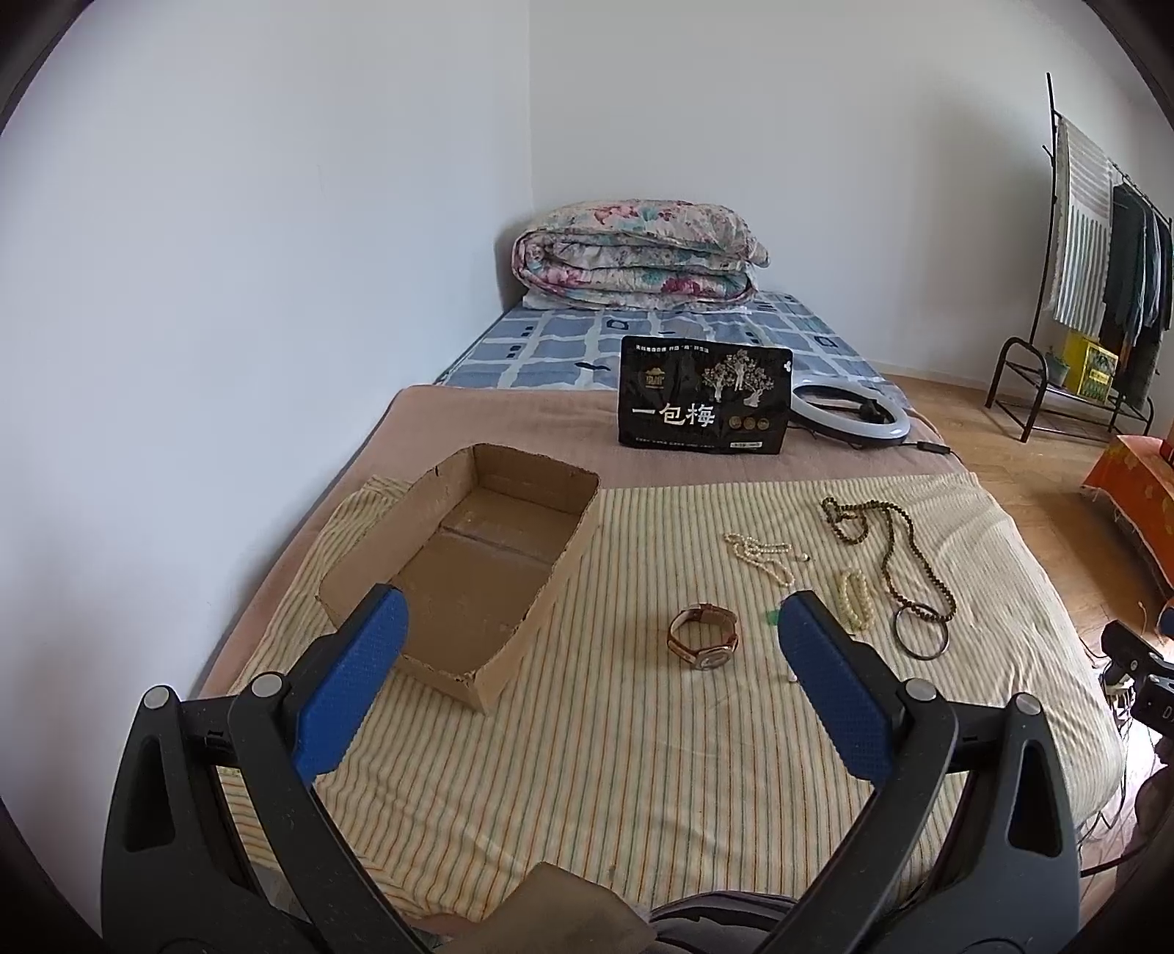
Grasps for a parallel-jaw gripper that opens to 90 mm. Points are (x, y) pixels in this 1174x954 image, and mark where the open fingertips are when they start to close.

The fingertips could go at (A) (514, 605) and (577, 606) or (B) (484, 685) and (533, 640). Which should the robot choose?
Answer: A

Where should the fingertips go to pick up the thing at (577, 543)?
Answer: [[525, 602], [557, 627]]

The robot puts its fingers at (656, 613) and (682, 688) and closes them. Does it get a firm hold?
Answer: No

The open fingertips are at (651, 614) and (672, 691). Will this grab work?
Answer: No

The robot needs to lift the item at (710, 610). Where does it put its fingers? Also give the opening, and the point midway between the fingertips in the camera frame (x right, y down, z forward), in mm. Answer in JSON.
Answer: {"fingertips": [[658, 626], [749, 650]], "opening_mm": 83, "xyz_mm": [98, 150, 359]}

